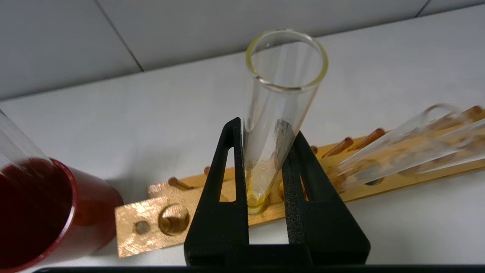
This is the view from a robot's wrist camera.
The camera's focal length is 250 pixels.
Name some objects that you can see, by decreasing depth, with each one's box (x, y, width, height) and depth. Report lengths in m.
red cup: [0, 158, 123, 115], 0.233 m
wooden test tube rack: [116, 106, 369, 151], 0.175 m

